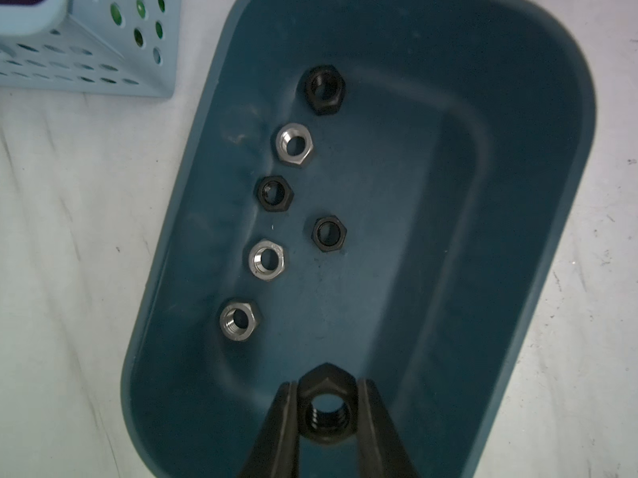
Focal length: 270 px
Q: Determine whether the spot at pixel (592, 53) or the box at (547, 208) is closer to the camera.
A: The box at (547, 208) is nearer the lens.
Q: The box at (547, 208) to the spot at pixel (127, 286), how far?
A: Roughly 24.7cm in a straight line.
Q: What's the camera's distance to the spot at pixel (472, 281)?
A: Estimated at 15.8cm.
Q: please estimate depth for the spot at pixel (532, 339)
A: That's 17.5cm.
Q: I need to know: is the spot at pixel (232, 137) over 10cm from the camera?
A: yes
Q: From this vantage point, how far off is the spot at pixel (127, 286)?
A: Roughly 18.5cm.
